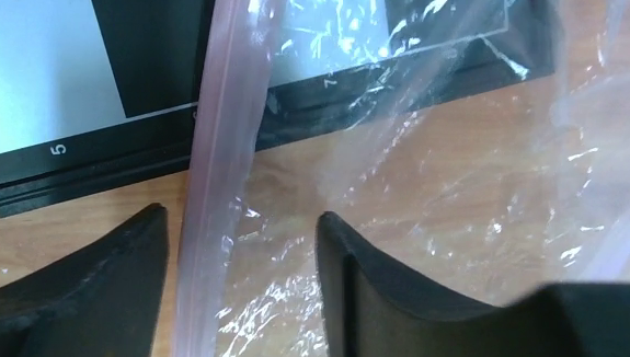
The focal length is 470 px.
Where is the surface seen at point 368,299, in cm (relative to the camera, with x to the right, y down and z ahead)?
(0.9, 2.1, 8.6)

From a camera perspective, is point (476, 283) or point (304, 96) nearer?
point (304, 96)

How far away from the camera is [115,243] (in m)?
0.107

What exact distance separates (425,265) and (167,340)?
0.106 metres

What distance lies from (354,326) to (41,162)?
0.269 feet

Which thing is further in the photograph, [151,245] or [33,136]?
[151,245]

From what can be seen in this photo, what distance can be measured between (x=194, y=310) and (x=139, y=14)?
0.324ft

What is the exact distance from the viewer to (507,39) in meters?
0.137

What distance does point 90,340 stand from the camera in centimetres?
8.5

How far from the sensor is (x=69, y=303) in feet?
0.250

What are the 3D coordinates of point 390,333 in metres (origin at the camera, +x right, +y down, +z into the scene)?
(0.011, 0.022, 0.071)

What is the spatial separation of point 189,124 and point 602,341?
0.326ft

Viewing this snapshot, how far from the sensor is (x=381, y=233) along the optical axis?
188mm

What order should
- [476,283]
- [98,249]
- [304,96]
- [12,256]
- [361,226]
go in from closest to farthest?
1. [98,249]
2. [304,96]
3. [12,256]
4. [361,226]
5. [476,283]

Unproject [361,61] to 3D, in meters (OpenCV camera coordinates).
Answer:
(0.012, -0.031, 0.126)

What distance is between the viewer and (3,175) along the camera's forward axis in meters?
0.105

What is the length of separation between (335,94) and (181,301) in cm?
8.5

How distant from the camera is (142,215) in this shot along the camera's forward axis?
0.434 ft

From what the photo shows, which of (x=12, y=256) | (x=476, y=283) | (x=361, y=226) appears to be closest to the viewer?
(x=12, y=256)

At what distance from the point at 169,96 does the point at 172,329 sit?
3.60 inches

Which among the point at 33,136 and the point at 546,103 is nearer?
the point at 33,136

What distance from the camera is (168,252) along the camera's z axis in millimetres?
156

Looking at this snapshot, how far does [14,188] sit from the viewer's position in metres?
0.106
